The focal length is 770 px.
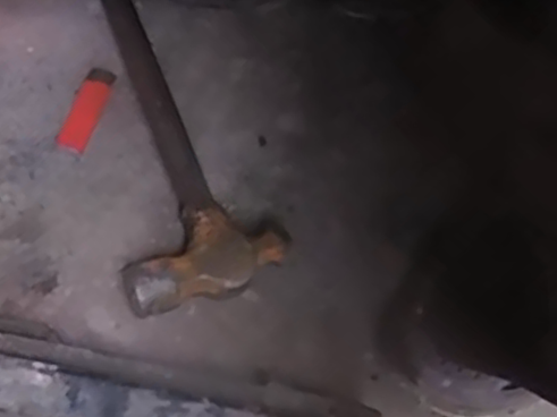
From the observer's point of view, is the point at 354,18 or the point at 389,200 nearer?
the point at 389,200

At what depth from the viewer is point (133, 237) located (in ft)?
1.884

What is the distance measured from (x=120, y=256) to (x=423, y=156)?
9.88 inches

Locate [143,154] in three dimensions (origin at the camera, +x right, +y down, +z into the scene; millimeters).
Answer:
(-108, -43, 608)

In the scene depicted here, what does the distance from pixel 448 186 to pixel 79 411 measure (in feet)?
1.078

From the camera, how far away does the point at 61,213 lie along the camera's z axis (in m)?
0.577

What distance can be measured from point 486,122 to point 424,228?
10.5 centimetres

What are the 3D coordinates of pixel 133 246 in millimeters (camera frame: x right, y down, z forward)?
(-109, 29, 572)

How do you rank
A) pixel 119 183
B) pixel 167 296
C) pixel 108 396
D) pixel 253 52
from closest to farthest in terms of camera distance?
pixel 108 396 → pixel 167 296 → pixel 119 183 → pixel 253 52

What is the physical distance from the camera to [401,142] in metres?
0.639

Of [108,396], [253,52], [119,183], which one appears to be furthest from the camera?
[253,52]

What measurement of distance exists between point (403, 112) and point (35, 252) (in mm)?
317

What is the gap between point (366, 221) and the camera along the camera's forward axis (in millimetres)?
602

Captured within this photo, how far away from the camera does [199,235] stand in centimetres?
55.2

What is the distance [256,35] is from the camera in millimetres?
671

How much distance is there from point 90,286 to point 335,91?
0.864 ft

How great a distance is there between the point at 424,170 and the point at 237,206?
0.491ft

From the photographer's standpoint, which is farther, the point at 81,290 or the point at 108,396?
the point at 81,290

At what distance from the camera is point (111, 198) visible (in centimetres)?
58.8

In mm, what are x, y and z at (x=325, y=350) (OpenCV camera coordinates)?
(32, 101, 562)

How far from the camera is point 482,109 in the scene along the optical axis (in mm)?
645

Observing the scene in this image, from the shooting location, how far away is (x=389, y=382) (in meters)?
0.557

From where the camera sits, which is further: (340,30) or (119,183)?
(340,30)
